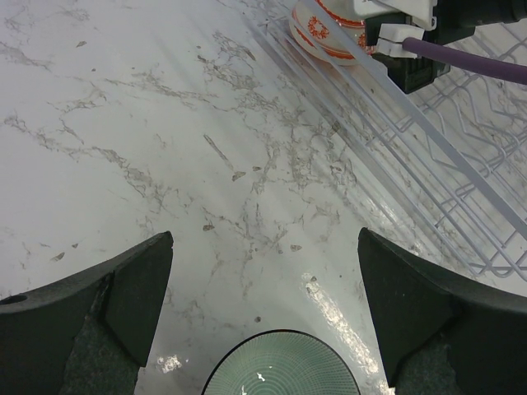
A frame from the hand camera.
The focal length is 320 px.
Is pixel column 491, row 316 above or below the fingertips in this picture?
Below.
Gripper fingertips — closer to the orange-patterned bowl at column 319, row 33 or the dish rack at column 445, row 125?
The orange-patterned bowl.
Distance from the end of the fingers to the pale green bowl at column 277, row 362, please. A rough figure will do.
0.16 metres.
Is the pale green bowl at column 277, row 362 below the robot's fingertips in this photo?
Yes.
